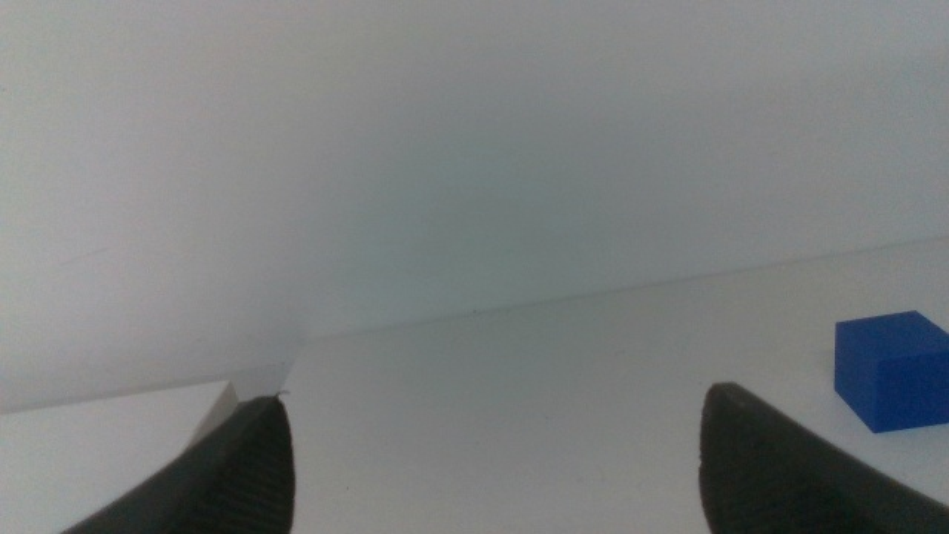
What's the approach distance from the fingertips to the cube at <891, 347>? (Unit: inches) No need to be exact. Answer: 10 in.
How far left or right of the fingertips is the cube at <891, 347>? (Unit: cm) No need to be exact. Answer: 24 cm right.
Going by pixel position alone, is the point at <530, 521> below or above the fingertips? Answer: Below.
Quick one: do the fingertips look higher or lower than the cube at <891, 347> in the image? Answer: Lower.
